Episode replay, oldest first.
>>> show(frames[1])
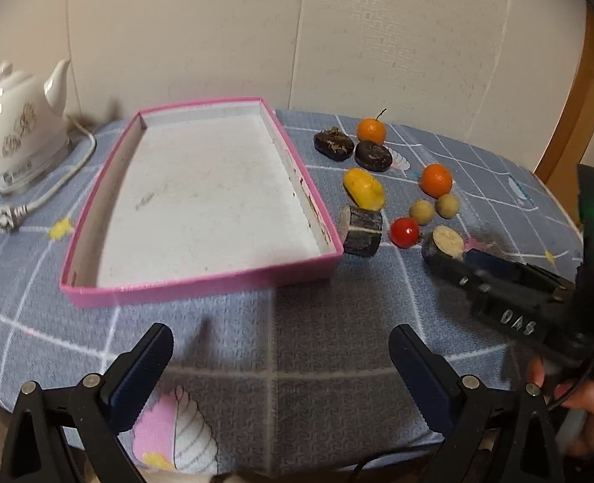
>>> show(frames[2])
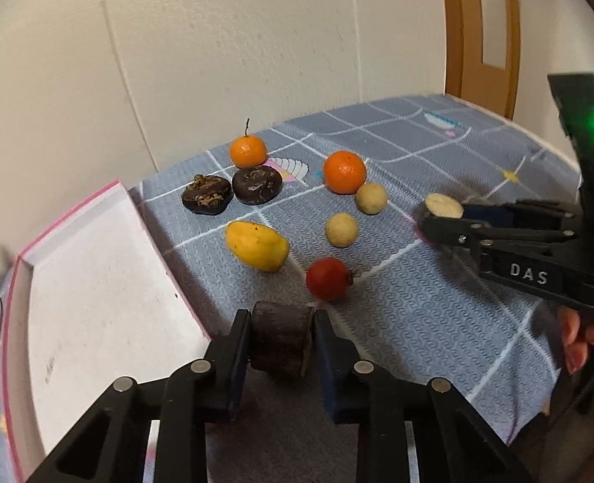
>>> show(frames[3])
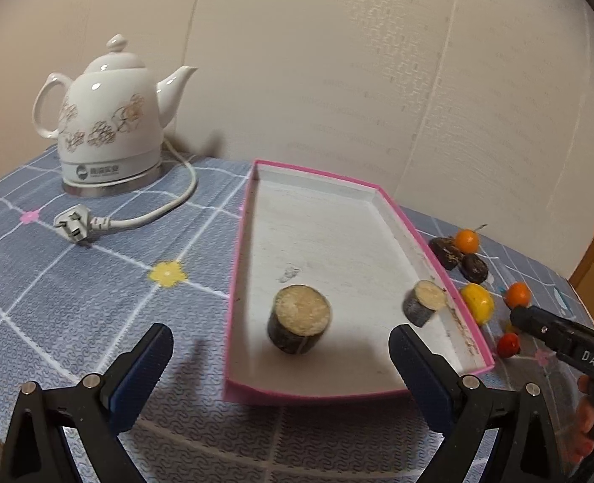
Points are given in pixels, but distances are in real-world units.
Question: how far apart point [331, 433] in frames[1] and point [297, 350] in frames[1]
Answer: 5.4 centimetres.

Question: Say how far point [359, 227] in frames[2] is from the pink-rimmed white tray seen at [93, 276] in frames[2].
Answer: 24.3 centimetres.

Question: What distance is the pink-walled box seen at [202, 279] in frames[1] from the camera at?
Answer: 13.7 centimetres.

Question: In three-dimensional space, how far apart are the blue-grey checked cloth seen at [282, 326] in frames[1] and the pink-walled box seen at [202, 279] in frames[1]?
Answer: 5.6 centimetres.

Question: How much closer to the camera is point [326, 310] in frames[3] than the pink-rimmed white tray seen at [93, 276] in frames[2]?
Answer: 3.7 centimetres.

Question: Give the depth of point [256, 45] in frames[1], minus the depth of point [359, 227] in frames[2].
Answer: 10.3 centimetres.

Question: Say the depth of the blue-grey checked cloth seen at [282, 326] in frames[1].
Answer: 15.2 centimetres.

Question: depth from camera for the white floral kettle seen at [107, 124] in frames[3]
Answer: 19.6 centimetres.

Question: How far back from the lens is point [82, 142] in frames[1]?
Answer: 28.0 centimetres.

